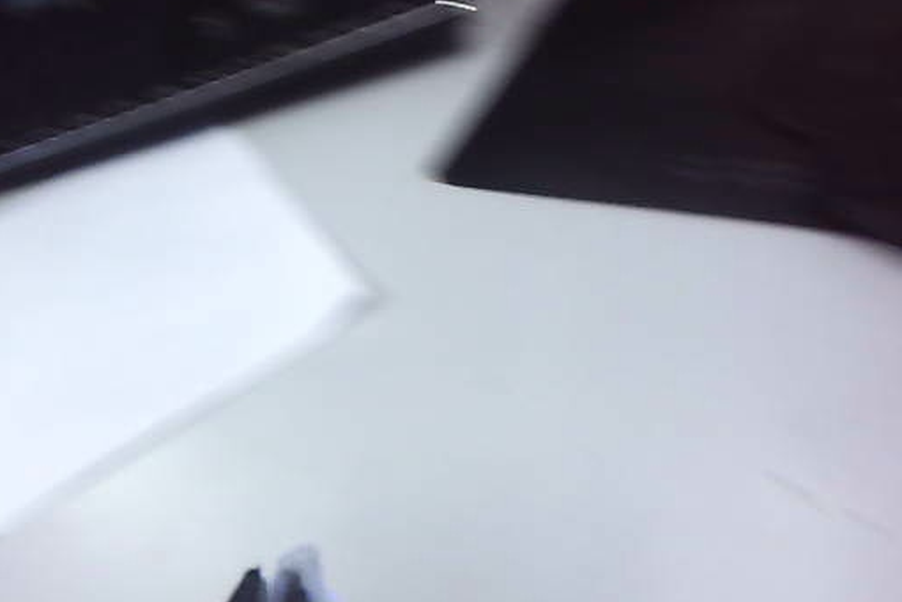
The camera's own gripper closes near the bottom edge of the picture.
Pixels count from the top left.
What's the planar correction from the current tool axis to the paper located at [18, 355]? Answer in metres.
0.134 m to the left, 0.129 m down
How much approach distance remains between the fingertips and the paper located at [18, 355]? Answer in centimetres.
20.6 cm
